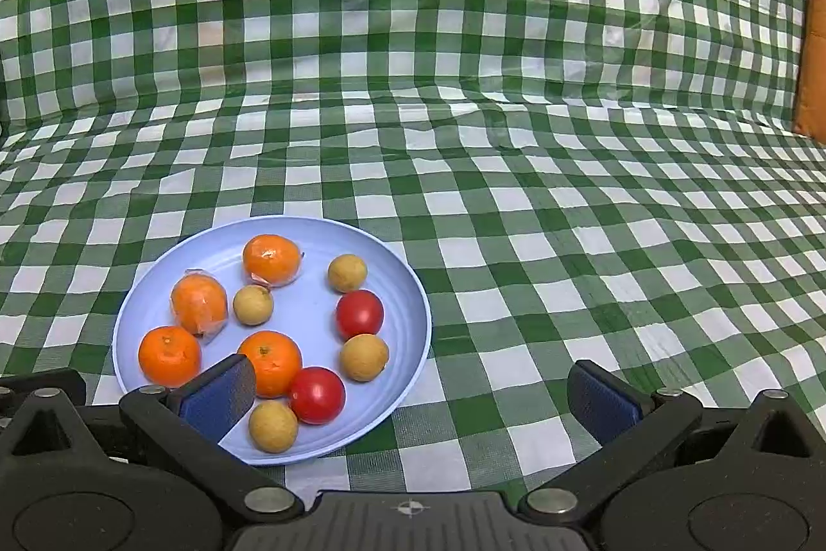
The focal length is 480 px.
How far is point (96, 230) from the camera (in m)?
0.360
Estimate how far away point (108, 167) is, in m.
0.434
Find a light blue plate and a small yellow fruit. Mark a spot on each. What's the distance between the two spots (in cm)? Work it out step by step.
Light blue plate: at (303, 306), depth ~ 31.5 cm
Small yellow fruit: at (364, 355), depth ~ 26.2 cm
Offset in the image plane ~ 5.0 cm
Depth offset = 31.5 - 26.2 = 5.3 cm
Distance = sqrt(offset in the image plane**2 + depth offset**2) = sqrt(5.0**2 + 5.3**2) = 7.3 cm
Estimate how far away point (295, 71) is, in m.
0.570
